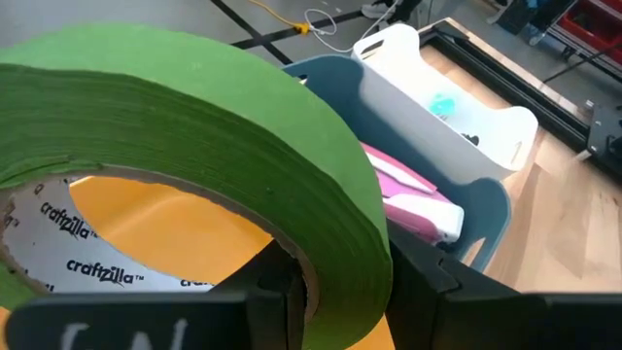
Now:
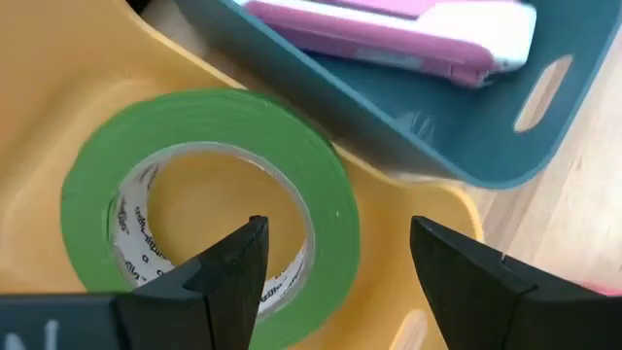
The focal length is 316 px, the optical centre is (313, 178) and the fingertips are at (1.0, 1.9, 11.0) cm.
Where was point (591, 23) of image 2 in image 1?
[493, 221]
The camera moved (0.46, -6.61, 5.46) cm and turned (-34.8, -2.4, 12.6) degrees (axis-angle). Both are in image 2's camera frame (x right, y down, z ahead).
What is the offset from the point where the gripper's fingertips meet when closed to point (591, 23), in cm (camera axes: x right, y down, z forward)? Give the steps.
In image 1: (493, 221)
Lens distortion: small
With the camera's turn undone = (493, 221) rotated by (34.8, 2.4, -12.6) degrees = (524, -37)
Shift in x = 524 - 591 = -67 px
Pixels from centre = 524 - 313 = 211 px
Depth = (focal length * move right - pixels from centre * move ahead) / shift = (316 * 0.46 - 211 * 5.46) / (-67) = (145.36 - 1152.06) / (-67) = -1006.7 / (-67) = 15.0 cm
Right of the camera: about 13.4 cm
Down from the camera: about -7.4 cm
Offset = (right, down, depth) - fingertips = (13.4, -7.4, 15.0) - (1.0, 1.9, 11.0) = (12.4, -9.3, 4.0) cm
Between the fingers? no
